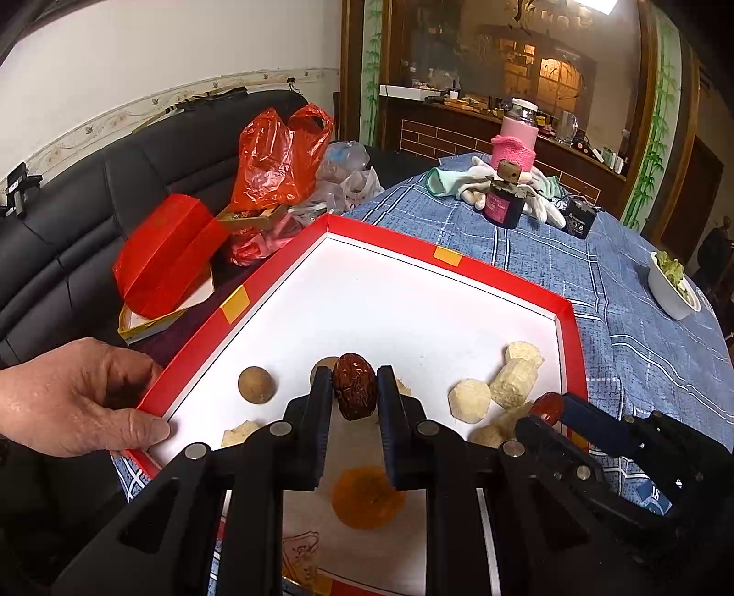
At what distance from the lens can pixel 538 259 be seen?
0.302 meters

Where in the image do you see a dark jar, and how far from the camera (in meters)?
(505, 202), 0.325 meters

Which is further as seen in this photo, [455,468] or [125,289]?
[125,289]

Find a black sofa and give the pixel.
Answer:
(91, 193)

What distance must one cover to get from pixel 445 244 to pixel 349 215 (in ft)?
0.386

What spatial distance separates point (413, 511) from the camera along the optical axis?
117 mm

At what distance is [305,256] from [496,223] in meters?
0.269

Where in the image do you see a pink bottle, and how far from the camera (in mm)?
(518, 133), 354 mm

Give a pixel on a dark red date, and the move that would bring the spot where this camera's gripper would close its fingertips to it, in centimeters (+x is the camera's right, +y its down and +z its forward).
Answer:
(353,386), offset (0.0, 0.1, -1.7)

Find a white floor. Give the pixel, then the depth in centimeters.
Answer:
(395, 298), 22.9 centimeters

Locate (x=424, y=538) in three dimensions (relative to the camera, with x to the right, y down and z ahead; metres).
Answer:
(0.037, 0.125, 0.105)

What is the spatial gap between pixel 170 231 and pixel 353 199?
0.582 metres

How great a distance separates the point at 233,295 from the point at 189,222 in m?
0.521

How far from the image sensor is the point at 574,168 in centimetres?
79.6

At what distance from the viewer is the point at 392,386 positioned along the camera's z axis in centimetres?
10.2

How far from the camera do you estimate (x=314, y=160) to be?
0.681m

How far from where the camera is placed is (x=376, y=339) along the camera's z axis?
199 mm

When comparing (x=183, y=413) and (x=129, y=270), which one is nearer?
(x=183, y=413)

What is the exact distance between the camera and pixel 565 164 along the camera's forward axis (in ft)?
2.664

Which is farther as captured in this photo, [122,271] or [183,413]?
[122,271]

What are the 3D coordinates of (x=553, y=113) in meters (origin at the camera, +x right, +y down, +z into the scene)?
(0.891, -0.832, 0.809)

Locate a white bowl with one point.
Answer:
(667, 287)

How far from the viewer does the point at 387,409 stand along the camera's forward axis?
0.089 m
